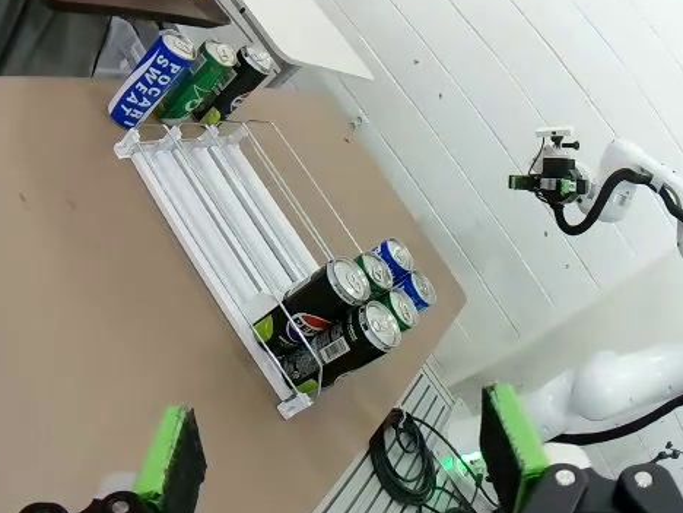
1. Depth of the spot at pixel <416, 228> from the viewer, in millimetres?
Depth: 1174 mm.
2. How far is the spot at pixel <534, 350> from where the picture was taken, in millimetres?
That's 2079 mm.
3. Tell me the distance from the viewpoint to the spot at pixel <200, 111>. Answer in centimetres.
74.0 cm or so.
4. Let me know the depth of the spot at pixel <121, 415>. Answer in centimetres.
42.5 cm from the camera.
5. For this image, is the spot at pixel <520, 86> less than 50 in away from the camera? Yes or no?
no
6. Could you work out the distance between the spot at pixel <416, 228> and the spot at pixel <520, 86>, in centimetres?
Somewhere around 108.9 cm.
